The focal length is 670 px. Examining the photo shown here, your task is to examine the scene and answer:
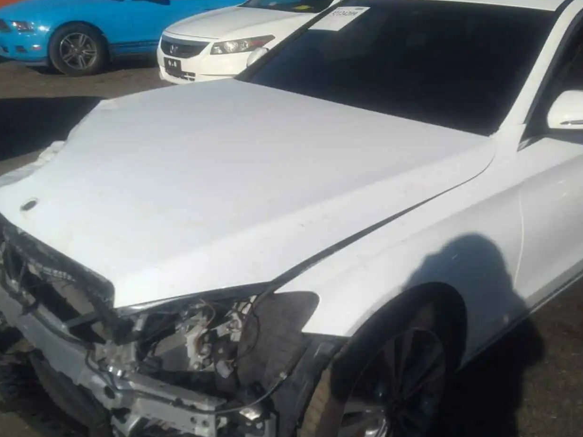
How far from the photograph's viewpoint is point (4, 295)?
2664 millimetres

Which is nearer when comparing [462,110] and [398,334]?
[398,334]

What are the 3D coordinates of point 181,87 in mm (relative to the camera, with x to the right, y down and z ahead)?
(-614, -739, 3817)

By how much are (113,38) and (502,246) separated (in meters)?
9.17

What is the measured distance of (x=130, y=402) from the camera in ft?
6.84

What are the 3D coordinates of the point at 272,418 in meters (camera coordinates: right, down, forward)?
(-0.06, 0.61, 2.06)

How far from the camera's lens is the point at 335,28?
3.89 metres

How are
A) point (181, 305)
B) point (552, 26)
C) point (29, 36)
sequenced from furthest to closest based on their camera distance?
1. point (29, 36)
2. point (552, 26)
3. point (181, 305)

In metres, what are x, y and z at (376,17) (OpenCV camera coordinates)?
(0.48, -1.13, 3.74)

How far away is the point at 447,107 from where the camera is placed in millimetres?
3003

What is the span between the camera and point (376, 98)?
10.7 ft

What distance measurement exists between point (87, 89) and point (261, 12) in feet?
9.02

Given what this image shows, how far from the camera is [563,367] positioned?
3.36 metres

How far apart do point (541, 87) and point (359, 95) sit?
2.88 ft

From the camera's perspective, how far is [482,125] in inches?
111

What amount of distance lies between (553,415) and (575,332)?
2.58 feet

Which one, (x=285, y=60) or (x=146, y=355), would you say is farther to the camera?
(x=285, y=60)

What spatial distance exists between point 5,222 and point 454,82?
2016mm

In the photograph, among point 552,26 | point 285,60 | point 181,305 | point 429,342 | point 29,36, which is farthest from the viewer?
point 29,36

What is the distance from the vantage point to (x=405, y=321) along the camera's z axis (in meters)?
2.32

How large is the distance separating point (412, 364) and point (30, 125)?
6.37 m

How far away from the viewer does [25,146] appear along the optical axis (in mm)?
6872

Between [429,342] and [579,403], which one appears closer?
[429,342]
